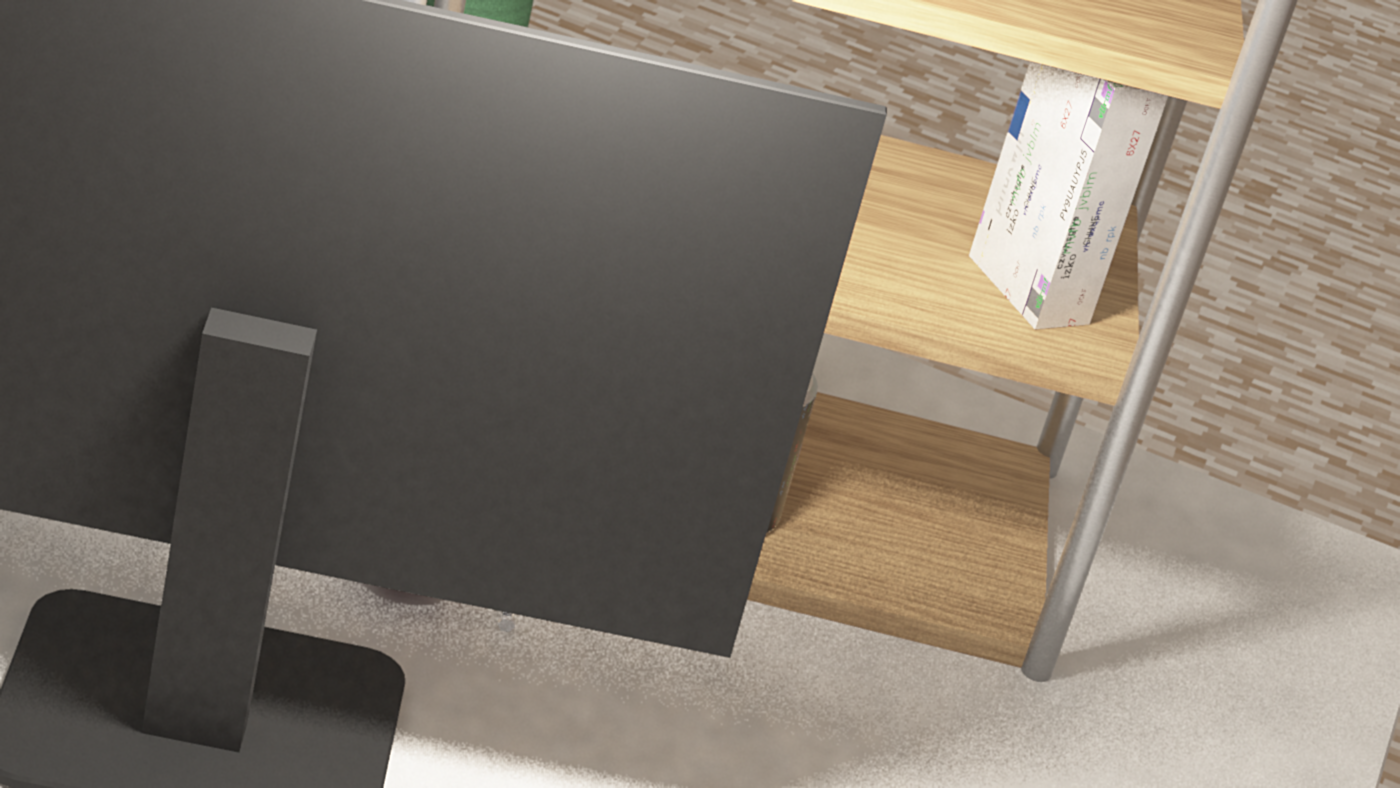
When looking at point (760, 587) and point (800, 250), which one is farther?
point (760, 587)

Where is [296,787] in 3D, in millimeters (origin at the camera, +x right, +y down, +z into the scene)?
(-223, 217, 1676)

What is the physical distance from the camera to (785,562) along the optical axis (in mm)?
1935

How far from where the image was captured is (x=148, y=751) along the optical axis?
1674 millimetres

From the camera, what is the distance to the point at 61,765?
1650 mm

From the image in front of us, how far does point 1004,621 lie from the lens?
1.934m

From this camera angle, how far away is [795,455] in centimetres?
192.4

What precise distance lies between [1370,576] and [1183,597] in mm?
157

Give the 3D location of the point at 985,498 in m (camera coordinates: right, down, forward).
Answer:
(0.192, 0.070, 2.045)

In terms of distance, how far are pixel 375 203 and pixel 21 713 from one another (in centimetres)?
37.8

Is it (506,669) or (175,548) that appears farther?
(506,669)

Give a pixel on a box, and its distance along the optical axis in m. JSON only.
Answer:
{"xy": [1064, 191], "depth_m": 1.793}

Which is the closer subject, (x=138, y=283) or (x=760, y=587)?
(x=138, y=283)

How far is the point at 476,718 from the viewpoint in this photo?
1772mm

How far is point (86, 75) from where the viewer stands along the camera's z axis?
149.0 centimetres

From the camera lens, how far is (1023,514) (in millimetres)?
2039

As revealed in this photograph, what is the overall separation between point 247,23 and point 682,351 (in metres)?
0.278

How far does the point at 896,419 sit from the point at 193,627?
0.625 metres
